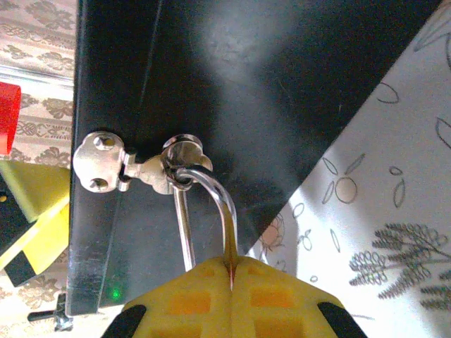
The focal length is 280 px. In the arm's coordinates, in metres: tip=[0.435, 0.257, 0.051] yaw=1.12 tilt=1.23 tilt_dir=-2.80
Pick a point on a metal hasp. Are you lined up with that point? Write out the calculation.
Metal hasp: pixel (106, 162)
Where the gripper would land, going straight down: (310, 268)
Offset right in the image ≈ 0.014 m (measured parallel to the ground, though from here the point appears left of the landing spot)
Offset up in the image ≈ 0.030 m
Image right, in the arm's axes = (cos(yaw), sin(yaw)) = (cos(1.12), sin(1.12)) = (0.436, 0.900)
Image up, in the arm's axes = (-sin(yaw), cos(yaw)) = (-0.900, 0.436)
Move = offset right × image right + offset up × image up = 0.014 × (0.436, 0.900) + 0.030 × (-0.900, 0.436) = (-0.021, 0.026) m
Target = tip + move = (0.435, 0.257) + (-0.021, 0.026) = (0.414, 0.283) m
Distance to move = √((-0.021)² + 0.026²) = 0.033 m
Lined up (within 0.02 m)? 0.033 ≥ 0.02, so no
